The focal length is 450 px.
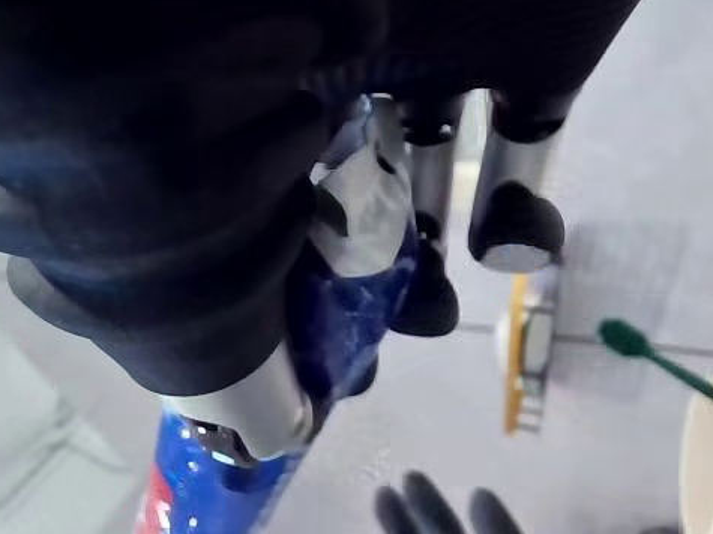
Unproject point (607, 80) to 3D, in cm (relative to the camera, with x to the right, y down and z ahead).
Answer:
(26.1, -19.4, 47.5)

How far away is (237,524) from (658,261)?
1.993ft

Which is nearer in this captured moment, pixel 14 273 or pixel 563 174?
pixel 14 273

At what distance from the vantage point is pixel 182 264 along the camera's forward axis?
6.2 cm

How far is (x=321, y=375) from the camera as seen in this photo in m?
0.109

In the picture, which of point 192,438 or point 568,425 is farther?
point 568,425

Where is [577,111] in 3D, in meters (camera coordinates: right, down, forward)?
(0.245, -0.172, 0.505)

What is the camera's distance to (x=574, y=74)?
3.71 inches

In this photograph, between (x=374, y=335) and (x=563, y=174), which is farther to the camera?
(x=563, y=174)

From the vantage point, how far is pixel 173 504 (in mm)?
123

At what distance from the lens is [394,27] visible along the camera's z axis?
0.076 metres

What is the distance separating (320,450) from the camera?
3.402ft

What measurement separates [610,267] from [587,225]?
7.1 centimetres

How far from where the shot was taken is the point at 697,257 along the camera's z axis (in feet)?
1.758

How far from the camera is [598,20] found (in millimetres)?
79

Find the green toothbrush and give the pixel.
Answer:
(644, 347)

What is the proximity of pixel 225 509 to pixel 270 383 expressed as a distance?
57 millimetres
